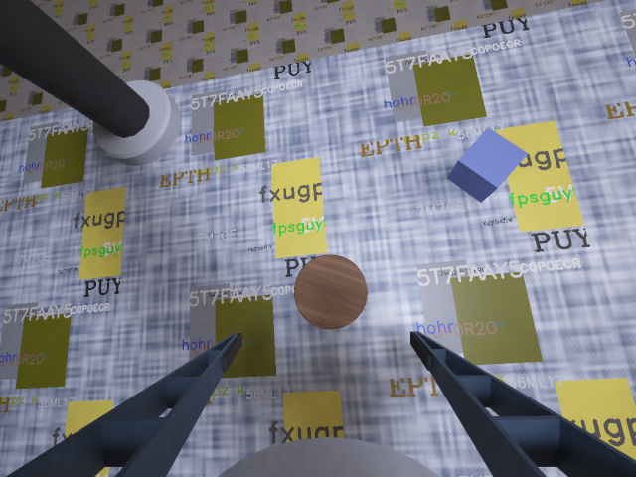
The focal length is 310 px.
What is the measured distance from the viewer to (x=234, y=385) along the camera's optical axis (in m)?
0.262

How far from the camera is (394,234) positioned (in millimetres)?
265

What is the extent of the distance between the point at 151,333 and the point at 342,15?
1.358 m

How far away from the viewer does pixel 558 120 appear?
26.2 centimetres

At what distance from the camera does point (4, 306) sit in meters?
0.316

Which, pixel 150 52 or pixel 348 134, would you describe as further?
pixel 150 52

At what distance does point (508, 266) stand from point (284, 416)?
0.218 metres

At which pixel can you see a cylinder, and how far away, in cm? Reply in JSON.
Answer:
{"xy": [330, 291], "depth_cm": 22.4}

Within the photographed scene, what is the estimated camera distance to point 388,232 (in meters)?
0.267

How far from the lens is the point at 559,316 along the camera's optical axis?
0.232 metres

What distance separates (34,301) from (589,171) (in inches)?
20.77

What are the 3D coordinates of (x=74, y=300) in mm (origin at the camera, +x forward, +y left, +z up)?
(304, 242, -62)

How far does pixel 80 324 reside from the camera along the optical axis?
0.975 feet

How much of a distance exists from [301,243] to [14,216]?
32.7 centimetres

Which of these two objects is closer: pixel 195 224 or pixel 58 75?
pixel 58 75

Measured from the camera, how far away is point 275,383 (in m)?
0.256

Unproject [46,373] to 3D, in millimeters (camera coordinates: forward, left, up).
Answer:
(293, 260, -129)

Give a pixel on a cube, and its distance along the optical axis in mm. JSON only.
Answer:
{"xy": [486, 165], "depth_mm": 230}

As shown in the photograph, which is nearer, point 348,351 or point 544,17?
point 348,351
